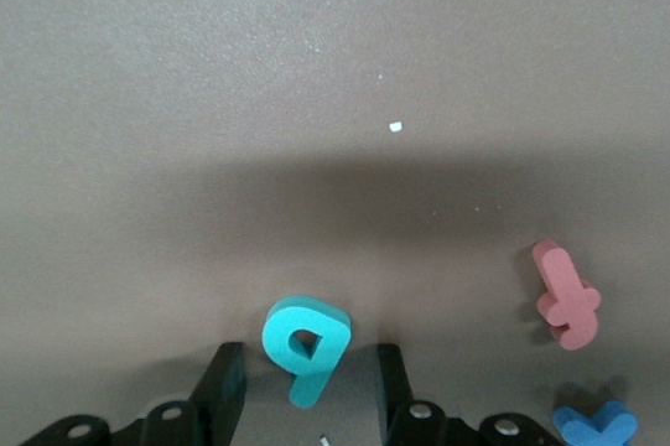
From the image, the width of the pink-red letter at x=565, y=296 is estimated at 1.6 centimetres.
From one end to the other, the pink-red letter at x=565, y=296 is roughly 3.4 centimetres.
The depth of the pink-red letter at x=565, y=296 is 14.4 centimetres.
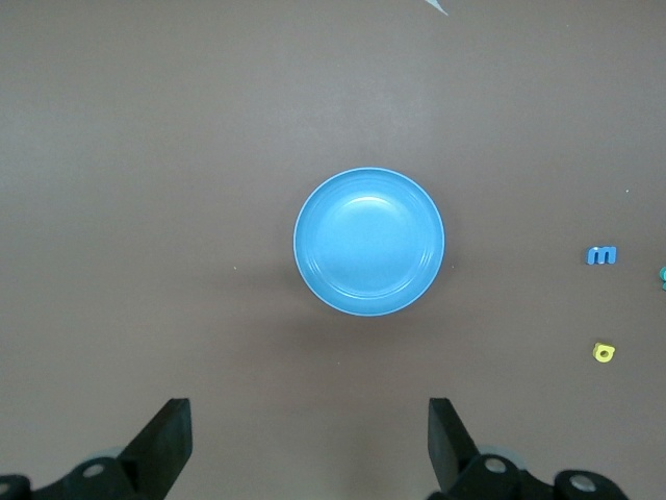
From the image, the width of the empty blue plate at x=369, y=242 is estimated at 19.7 centimetres.
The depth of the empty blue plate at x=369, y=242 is 54.6 centimetres.
